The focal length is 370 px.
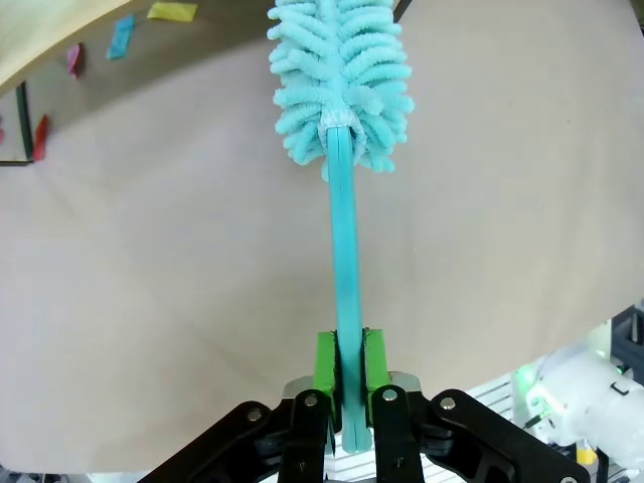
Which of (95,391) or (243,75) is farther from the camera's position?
(95,391)

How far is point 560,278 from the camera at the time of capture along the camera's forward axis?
36.4 centimetres

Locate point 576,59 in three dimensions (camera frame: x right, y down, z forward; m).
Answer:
(0.294, -0.222, 0.319)

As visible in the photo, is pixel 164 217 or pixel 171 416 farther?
pixel 171 416

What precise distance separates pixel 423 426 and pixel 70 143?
38.8 cm

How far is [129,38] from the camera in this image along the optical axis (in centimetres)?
28.5

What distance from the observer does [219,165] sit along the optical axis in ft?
1.037

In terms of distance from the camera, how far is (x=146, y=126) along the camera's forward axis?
304 mm

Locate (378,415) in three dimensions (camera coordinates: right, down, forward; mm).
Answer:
(15, 48, 97)

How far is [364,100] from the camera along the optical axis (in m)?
0.136

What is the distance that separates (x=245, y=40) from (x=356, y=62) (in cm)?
22.0

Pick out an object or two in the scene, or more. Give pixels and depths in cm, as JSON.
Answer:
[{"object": "fluffy turquoise duster", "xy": [342, 81], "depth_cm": 13.7}]

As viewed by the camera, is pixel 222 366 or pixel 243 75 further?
pixel 222 366

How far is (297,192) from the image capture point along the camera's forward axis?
326mm

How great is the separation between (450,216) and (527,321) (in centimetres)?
16.1

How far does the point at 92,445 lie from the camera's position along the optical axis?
360 mm

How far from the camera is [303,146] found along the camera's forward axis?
152 mm

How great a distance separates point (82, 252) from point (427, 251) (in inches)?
13.81
